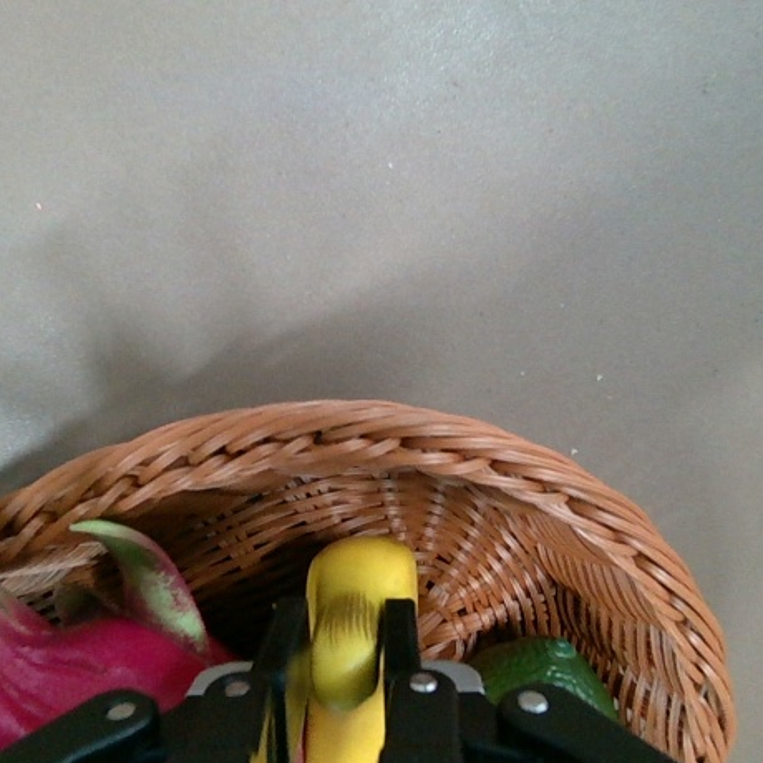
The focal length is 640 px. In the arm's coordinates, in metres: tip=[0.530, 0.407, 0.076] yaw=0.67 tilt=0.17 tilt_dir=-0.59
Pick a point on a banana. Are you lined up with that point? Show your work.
Banana: pixel (347, 651)
Spot straight below the gripper: (346, 634)
Offset right in the image: about 0.000 m
Offset up in the image: about 0.006 m, ignoring height (the point only appears below the landing spot because of the viewpoint)
Image right, in the arm's axes = (cos(yaw), sin(yaw)) = (cos(0.67), sin(0.67)) = (0.784, 0.621)
Image up, in the arm's axes = (-sin(yaw), cos(yaw)) = (-0.621, 0.784)
Move = offset right * image right + offset up * image up = 0.000 * (0.784, 0.621) + 0.006 * (-0.621, 0.784) = (-0.004, 0.005) m
New position = tip + move = (0.530, 0.407) + (-0.004, 0.005) = (0.526, 0.412) m
Distance to move = sqrt((-0.004)^2 + 0.005^2) = 0.006 m
Lined up (within 0.02 m)? 0.006 < 0.02, so yes
